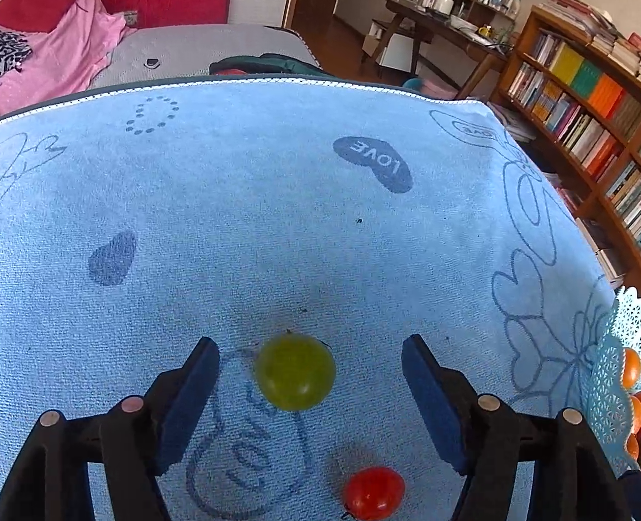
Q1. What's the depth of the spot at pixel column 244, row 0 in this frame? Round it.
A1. 2.11 meters

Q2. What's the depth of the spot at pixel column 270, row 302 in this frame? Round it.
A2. 0.17 meters

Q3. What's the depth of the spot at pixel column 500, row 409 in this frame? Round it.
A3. 0.07 meters

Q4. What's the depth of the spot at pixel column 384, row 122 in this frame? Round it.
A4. 0.31 meters

